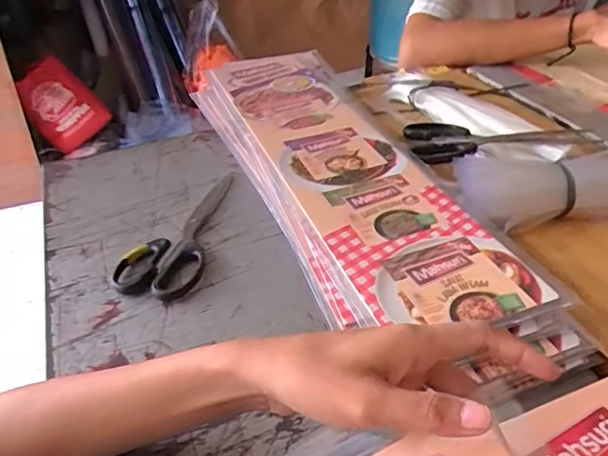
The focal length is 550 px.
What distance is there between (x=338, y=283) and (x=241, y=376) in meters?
0.149

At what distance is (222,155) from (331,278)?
295 mm

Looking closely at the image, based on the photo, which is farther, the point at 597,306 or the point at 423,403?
the point at 597,306

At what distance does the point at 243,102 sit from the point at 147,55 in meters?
2.251

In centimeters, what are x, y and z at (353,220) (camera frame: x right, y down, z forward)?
(4.1, -0.6, 46.1)

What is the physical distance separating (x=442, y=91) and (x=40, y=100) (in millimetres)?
2051

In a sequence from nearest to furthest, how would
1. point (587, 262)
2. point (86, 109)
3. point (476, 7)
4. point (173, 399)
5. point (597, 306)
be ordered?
point (173, 399)
point (597, 306)
point (587, 262)
point (476, 7)
point (86, 109)

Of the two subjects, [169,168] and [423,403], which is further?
[169,168]

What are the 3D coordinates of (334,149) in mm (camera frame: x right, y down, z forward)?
(31, -81, 566)

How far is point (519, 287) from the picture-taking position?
38.5 centimetres

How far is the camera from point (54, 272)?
1.601 ft

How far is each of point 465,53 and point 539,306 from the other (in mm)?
532

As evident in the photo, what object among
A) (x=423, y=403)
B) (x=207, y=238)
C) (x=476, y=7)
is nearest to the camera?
(x=423, y=403)

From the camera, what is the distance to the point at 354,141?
1.891 ft

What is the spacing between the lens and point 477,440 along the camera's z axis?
0.951 feet

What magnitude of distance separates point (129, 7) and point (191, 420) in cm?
257.2

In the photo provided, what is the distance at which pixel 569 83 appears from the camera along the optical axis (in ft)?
2.380

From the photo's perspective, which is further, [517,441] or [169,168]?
[169,168]

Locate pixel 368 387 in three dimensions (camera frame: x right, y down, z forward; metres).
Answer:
(0.029, 0.072, 0.251)

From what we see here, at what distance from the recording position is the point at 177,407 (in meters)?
0.293

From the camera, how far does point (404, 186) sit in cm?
49.9

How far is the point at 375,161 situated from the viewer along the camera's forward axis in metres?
0.539

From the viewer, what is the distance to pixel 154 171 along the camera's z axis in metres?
0.628
